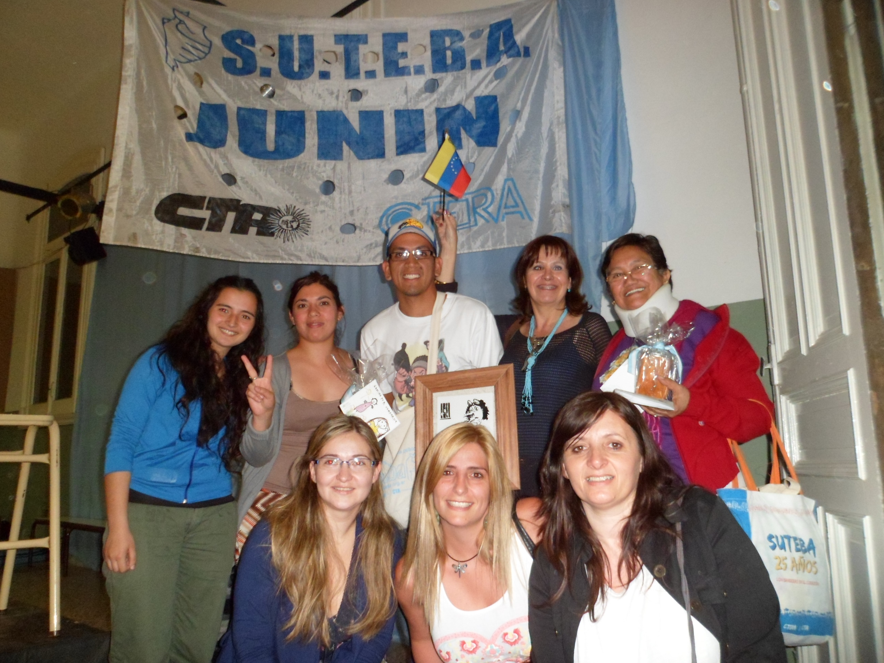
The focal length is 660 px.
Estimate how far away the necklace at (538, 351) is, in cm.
214.0
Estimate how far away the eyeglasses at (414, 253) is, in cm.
202.0
